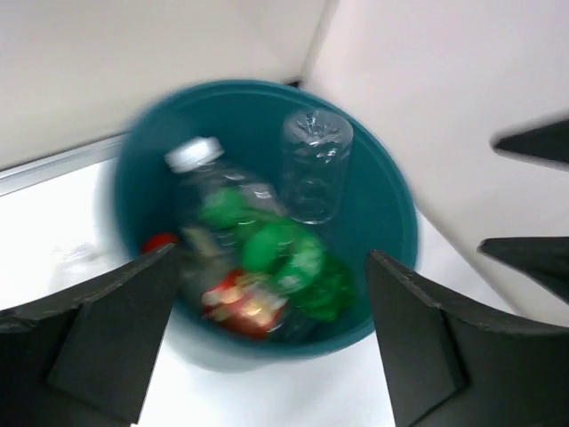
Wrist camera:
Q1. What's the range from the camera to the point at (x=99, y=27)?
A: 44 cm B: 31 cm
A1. A

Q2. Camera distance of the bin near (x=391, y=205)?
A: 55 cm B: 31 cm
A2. B

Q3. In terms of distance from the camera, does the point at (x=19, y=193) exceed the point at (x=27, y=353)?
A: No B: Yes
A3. B

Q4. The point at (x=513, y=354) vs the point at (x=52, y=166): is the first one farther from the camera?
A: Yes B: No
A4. B

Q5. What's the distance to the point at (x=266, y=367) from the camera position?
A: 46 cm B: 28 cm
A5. A

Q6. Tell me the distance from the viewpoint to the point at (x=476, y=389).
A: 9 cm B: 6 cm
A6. B

